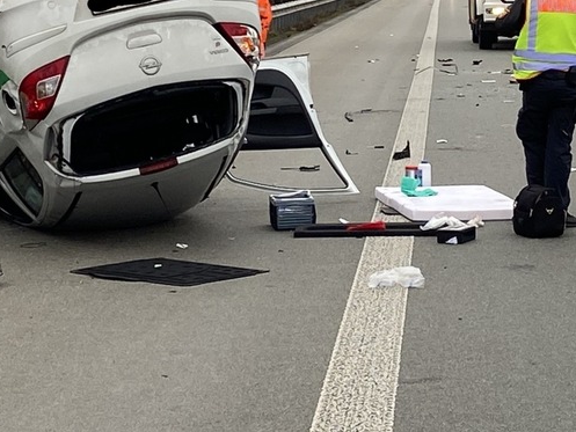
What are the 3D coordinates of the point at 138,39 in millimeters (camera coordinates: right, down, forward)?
(-816, -966, 8879)

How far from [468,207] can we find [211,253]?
2.00m

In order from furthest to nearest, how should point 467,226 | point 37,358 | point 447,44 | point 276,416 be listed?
point 447,44 > point 467,226 > point 37,358 > point 276,416

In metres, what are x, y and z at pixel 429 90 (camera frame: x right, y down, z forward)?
(1.93, -1.71, 21.94)

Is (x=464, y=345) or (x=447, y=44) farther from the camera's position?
(x=447, y=44)

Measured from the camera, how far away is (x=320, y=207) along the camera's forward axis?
1104 cm

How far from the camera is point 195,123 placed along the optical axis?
9918mm

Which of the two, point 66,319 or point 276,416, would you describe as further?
point 66,319

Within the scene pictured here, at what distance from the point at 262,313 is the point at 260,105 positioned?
3900 mm

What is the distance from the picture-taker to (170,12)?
894cm

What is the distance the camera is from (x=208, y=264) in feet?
29.3

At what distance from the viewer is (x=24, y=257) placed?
9.27 m

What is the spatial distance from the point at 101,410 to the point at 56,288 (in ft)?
8.21

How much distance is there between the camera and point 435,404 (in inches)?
230

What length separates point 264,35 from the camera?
1099 centimetres

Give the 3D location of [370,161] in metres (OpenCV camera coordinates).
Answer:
(0.70, -0.46, 13.68)

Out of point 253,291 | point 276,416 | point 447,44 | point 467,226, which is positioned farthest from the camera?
point 447,44

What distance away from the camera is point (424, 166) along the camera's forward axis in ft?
36.8

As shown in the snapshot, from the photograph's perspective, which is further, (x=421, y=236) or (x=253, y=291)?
(x=421, y=236)

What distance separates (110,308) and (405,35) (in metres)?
34.0

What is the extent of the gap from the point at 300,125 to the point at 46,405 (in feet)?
17.7

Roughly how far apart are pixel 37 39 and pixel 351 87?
555 inches

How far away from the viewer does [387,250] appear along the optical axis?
9.26 meters
